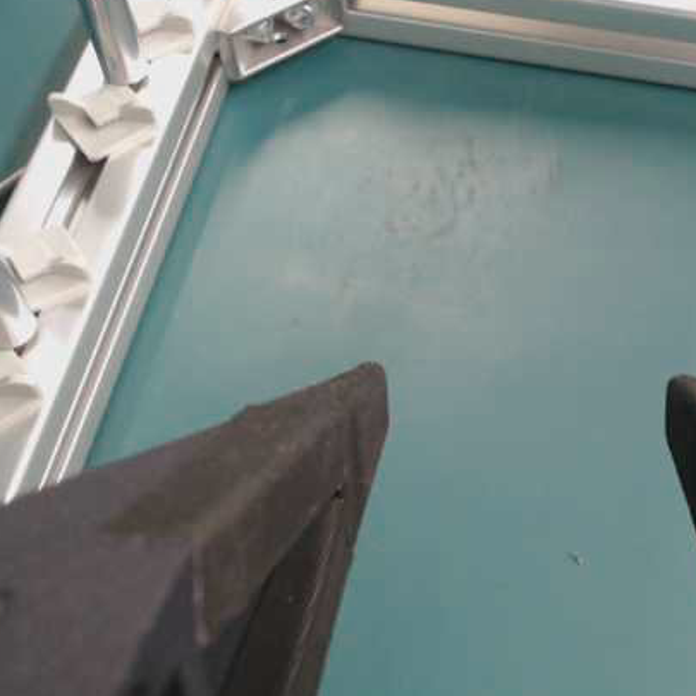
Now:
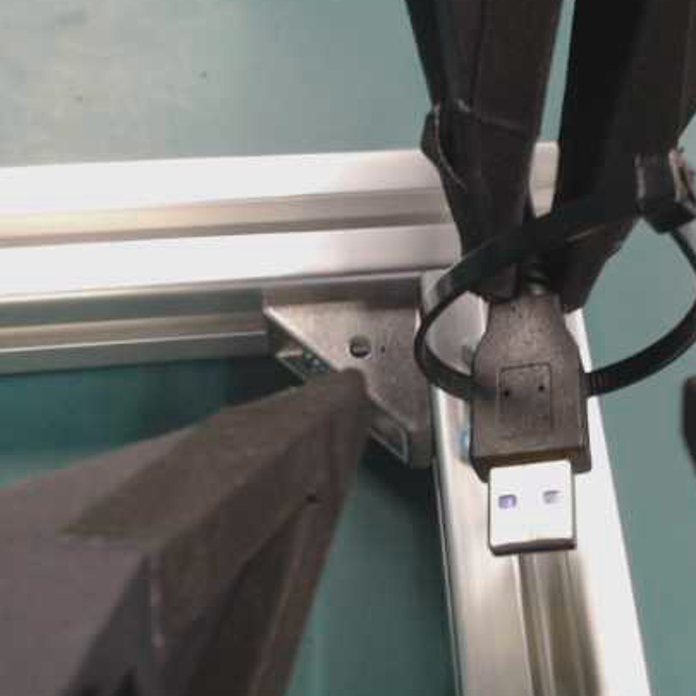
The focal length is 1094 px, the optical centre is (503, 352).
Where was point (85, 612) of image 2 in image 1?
on the gripper
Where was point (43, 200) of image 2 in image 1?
out of view
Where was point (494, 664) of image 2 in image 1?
out of view
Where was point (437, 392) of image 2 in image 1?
out of view
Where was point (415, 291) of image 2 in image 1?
out of view
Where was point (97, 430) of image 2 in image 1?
out of view
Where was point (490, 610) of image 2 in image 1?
out of view
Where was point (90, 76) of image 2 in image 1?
out of view
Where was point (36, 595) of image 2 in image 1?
on the gripper
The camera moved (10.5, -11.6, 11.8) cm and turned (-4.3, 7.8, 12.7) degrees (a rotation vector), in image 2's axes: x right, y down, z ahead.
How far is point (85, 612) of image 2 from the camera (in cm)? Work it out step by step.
Same point in image 1: it moves with the camera, so can't triangulate
Depth by eye ≈ 7.0 cm
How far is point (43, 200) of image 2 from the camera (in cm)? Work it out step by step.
Same point in image 1: out of view, so can't triangulate
Depth by eye ≈ 19.7 cm
